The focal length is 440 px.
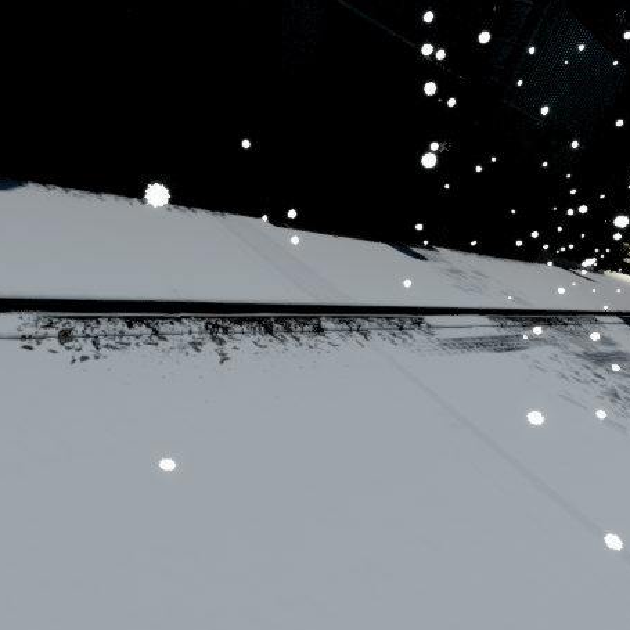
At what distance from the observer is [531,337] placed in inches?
416

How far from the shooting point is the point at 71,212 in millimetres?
6900

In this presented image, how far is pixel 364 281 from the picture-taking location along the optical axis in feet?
29.6

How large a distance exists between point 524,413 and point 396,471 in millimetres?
3201

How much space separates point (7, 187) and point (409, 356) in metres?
7.09

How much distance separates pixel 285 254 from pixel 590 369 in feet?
22.7

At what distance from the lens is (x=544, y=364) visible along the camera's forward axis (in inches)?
358

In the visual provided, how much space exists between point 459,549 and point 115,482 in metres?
2.84

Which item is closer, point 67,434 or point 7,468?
point 7,468

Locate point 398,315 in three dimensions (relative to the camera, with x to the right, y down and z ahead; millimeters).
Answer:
(1540, -11, 8502)

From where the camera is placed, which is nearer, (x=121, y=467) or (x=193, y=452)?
(x=121, y=467)

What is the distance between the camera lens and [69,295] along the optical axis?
15.2 feet

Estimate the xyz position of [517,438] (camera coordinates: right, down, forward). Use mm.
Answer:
(2597, 1589, 5991)

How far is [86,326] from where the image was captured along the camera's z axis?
461 cm

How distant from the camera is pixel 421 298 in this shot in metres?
9.26

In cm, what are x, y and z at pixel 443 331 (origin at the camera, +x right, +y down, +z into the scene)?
(246, 31, 880)

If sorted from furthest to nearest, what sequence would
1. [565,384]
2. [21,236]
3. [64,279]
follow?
[565,384] > [21,236] > [64,279]

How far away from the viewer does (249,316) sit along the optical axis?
6.23m

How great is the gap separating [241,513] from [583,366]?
29.8ft

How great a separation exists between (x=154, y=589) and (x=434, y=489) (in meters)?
2.77

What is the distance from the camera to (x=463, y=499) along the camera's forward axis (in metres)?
4.45

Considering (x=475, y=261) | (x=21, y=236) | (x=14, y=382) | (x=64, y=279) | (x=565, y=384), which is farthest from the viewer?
(x=475, y=261)

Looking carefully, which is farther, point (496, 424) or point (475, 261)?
point (475, 261)
